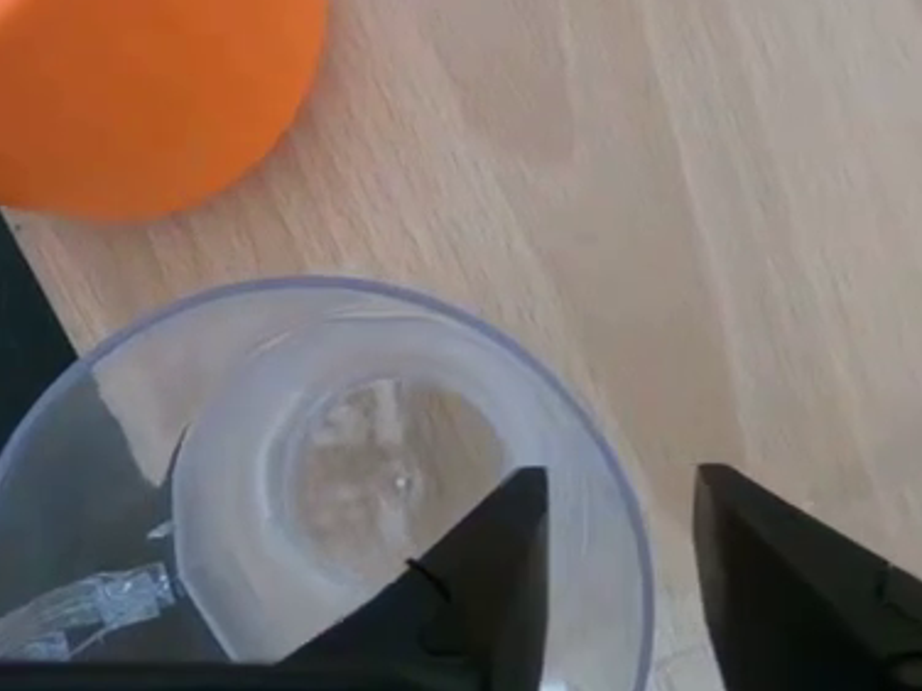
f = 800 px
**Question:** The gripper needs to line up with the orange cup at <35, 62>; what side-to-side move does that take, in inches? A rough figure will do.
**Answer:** Left by 2in.

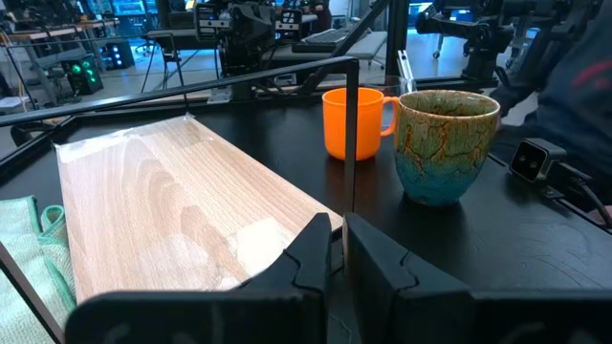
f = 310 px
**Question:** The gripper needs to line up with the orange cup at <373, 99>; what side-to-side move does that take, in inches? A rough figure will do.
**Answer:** Right by 3in.

